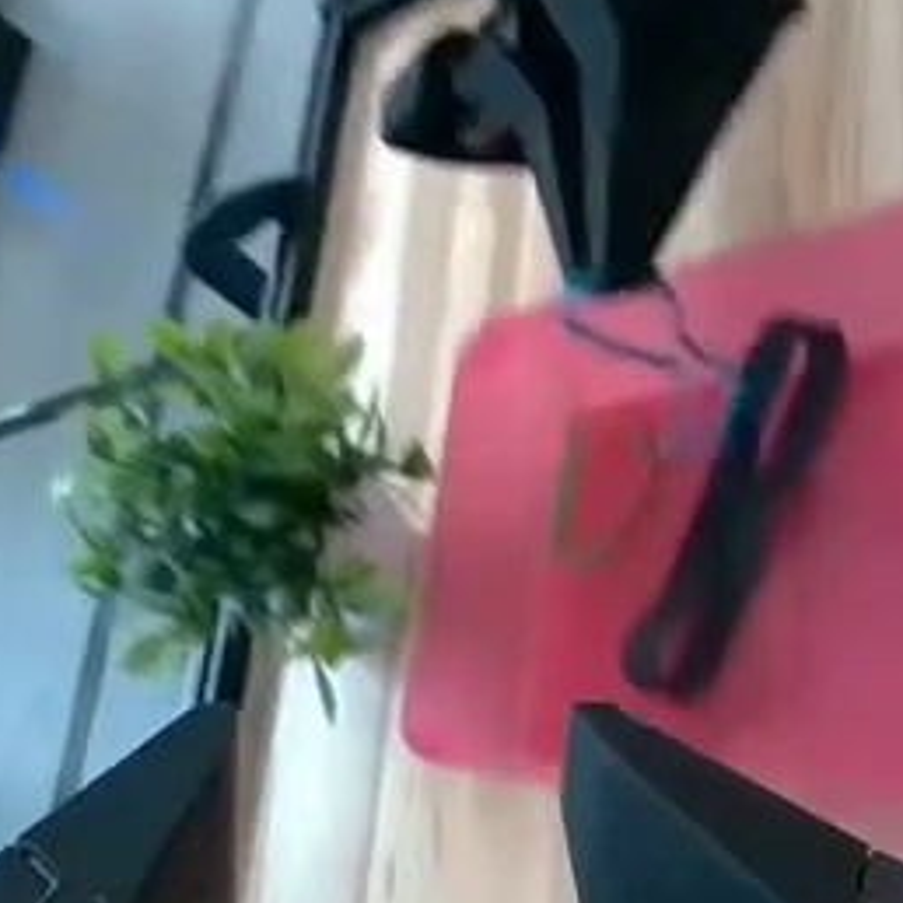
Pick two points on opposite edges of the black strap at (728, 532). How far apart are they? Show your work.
Real span ≈ 14.8 cm
Edge pixels: (663, 690), (817, 322)
Span in pixels = √((817 − 663)² + (690 − 322)²) = 399 px
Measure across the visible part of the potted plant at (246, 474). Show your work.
Real span ≈ 13.0 cm
Edge pixels: (210, 634), (281, 327)
Span in pixels = √((281 − 210)² + (634 − 327)²) = 315 px
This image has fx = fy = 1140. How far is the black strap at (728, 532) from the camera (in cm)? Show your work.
Distance = focal length × real span / span in pixels = 1140 × 14.8 / 399 = 42.3 cm
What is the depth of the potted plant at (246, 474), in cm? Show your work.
Distance = focal length × real span / span in pixels = 1140 × 13.0 / 315 = 47.0 cm
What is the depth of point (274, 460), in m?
0.434
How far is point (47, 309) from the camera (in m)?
2.929
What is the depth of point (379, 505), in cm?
46.7
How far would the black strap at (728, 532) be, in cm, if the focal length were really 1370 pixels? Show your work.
Distance = focal length × real span / span in pixels = 1370 × 14.8 / 399 = 50.8 cm
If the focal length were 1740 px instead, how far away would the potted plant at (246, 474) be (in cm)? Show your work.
Distance = focal length × real span / span in pixels = 1740 × 13.0 / 315 = 71.8 cm
